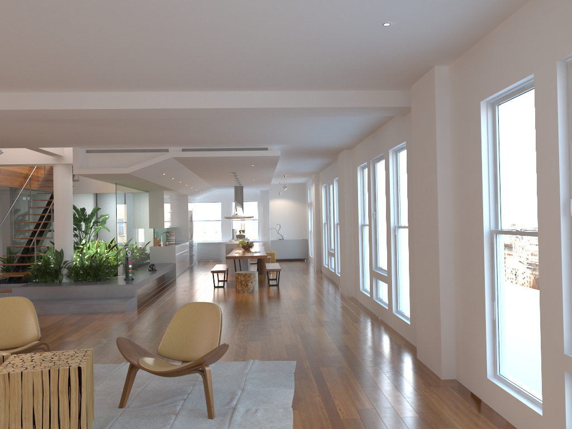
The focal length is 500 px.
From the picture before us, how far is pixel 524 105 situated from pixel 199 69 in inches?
105

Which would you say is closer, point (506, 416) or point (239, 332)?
point (506, 416)

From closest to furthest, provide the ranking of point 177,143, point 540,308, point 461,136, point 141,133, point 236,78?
point 540,308, point 461,136, point 236,78, point 141,133, point 177,143

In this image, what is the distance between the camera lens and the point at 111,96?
5087 mm

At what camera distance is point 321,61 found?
13.9ft

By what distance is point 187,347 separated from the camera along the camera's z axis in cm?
419

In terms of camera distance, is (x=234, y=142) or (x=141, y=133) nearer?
(x=141, y=133)

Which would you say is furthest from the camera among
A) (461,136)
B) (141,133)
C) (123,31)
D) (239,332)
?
(141,133)

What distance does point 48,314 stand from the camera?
800 cm

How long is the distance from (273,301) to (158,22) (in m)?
6.15

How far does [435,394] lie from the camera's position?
13.3 feet

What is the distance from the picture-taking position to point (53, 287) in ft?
28.2

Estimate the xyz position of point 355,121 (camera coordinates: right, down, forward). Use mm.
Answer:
(903, -1207, 6431)

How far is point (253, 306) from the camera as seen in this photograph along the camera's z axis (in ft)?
27.4

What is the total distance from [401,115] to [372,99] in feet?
2.15

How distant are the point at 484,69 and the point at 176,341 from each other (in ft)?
10.8

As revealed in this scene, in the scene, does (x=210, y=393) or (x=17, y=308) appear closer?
(x=210, y=393)

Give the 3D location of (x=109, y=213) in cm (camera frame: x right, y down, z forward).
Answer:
(-482, -4, 1356)

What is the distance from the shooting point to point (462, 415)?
361 cm

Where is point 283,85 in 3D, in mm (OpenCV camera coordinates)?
(-25, -1294, 4959)

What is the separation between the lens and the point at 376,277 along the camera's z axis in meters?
7.34

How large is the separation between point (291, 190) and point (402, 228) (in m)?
11.7

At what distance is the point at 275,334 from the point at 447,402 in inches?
110
